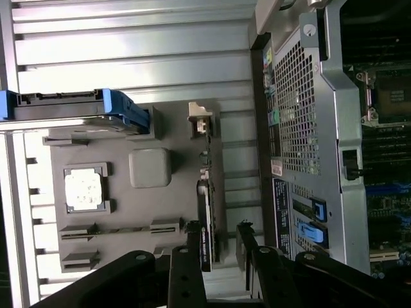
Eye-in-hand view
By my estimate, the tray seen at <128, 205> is 32cm from the camera.
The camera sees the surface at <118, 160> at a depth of 32cm.
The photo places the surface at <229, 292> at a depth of 33cm.
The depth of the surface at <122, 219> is 32cm.
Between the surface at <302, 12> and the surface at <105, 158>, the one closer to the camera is the surface at <302, 12>.
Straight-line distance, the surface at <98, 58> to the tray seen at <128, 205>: 19cm.
